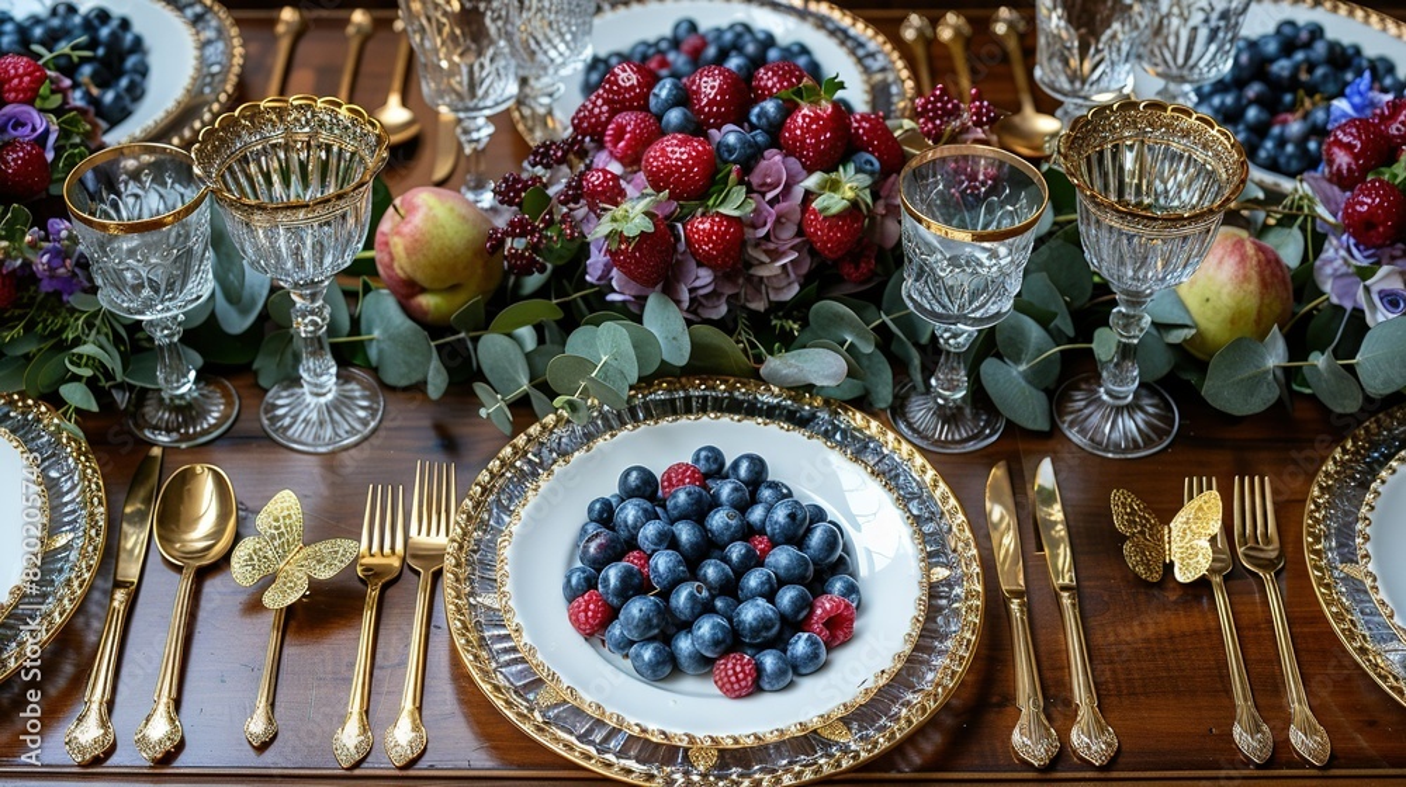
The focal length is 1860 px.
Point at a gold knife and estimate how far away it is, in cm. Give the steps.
Pixel: (123, 589)
Edges: (83, 763), (153, 446)
Apparent size = √((153 − 83)² + (763 − 446)²) = 325 px
Real size ≈ 17.0 cm
Distance from the camera = focal length × real size ÷ apparent size = 1860 × 17.0 ÷ 325 = 97.3 cm
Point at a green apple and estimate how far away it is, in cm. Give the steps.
Pixel: (436, 253)
Edges: (416, 187), (453, 315)
Apparent size = √((453 − 416)² + (315 − 187)²) = 133 px
Real size ≈ 8.0 cm
Distance from the camera = focal length × real size ÷ apparent size = 1860 × 8.0 ÷ 133 = 111.9 cm
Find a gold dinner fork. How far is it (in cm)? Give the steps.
Pixel: (425, 564)
Edges: (402, 766), (439, 463)
Apparent size = √((439 − 402)² + (766 − 463)²) = 305 px
Real size ≈ 16.6 cm
Distance from the camera = focal length × real size ÷ apparent size = 1860 × 16.6 ÷ 305 = 101.2 cm
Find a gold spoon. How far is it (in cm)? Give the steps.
Pixel: (187, 547)
Edges: (153, 761), (204, 465)
Apparent size = √((204 − 153)² + (761 − 465)²) = 300 px
Real size ≈ 16.3 cm
Distance from the camera = focal length × real size ÷ apparent size = 1860 × 16.3 ÷ 300 = 101.1 cm
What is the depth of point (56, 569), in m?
0.985
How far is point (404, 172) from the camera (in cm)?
126.5
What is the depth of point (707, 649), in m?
0.946
